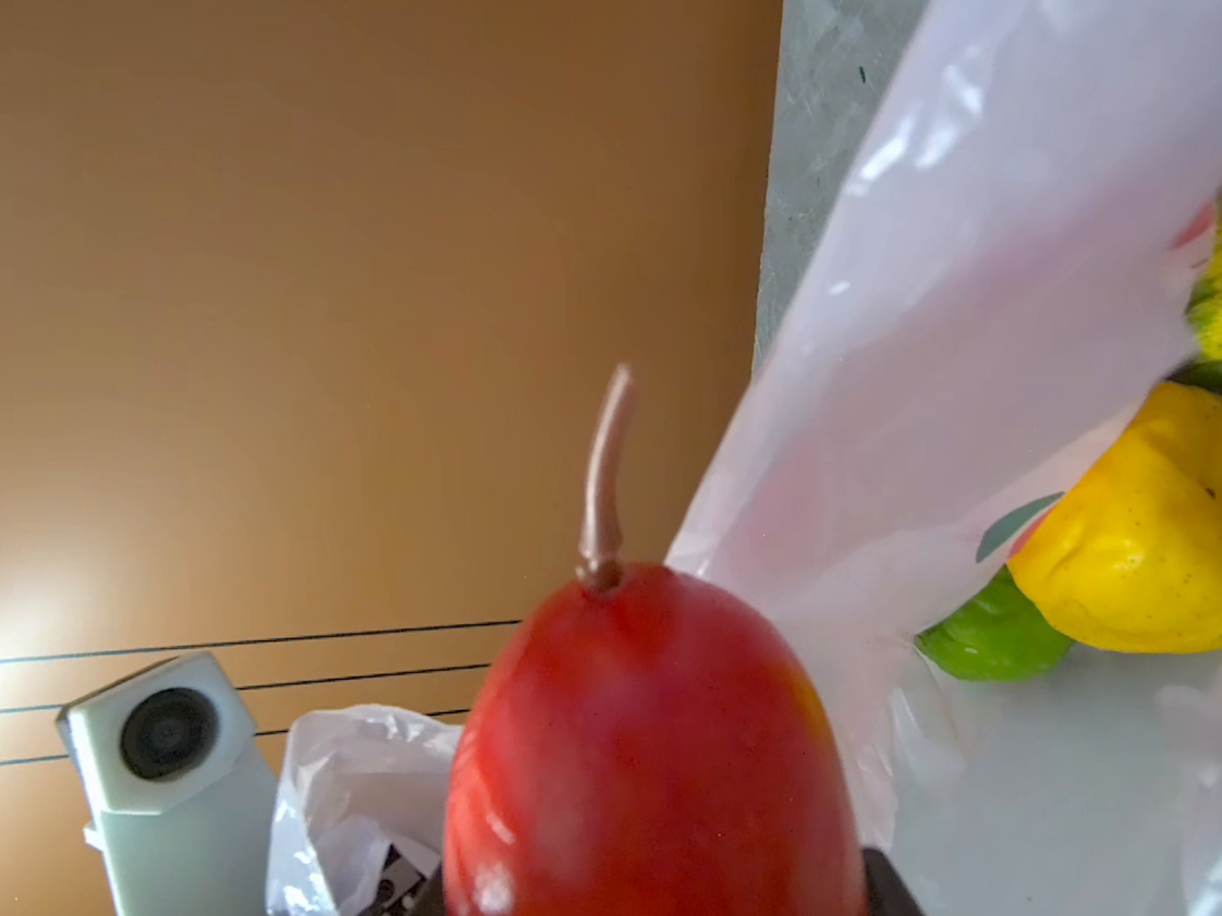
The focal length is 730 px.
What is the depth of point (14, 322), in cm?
46.8
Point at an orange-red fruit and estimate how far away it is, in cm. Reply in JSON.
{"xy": [656, 857], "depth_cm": 6.4}
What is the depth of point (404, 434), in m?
0.562
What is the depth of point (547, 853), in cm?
6.5
